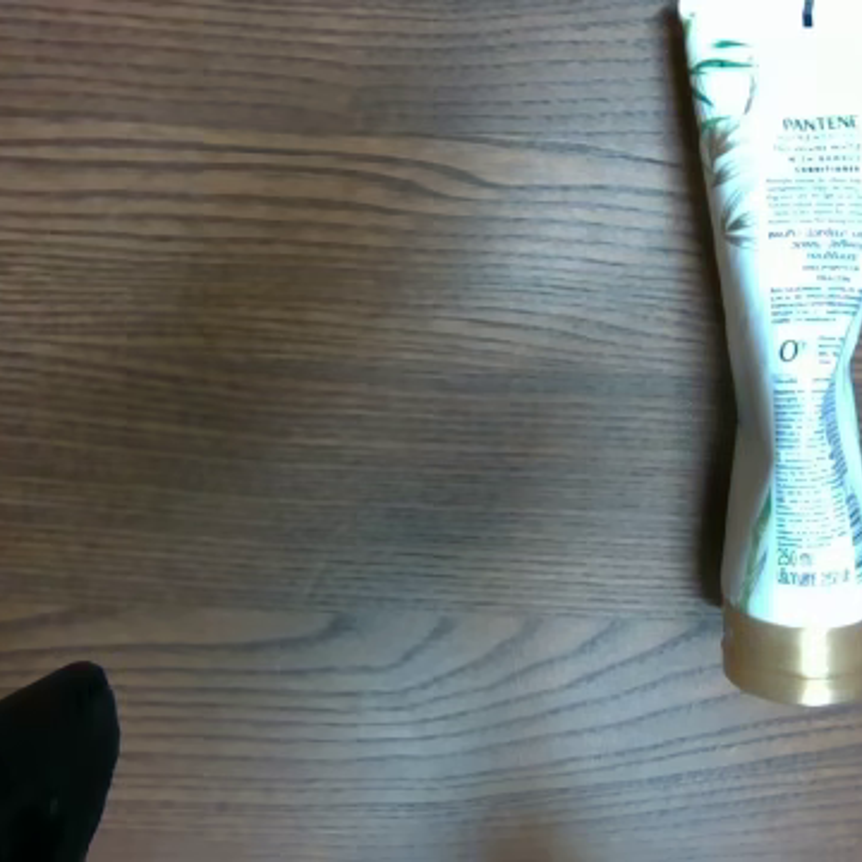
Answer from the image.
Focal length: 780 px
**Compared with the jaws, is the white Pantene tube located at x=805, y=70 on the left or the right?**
Right.

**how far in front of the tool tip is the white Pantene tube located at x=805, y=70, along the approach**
~6.8 in.

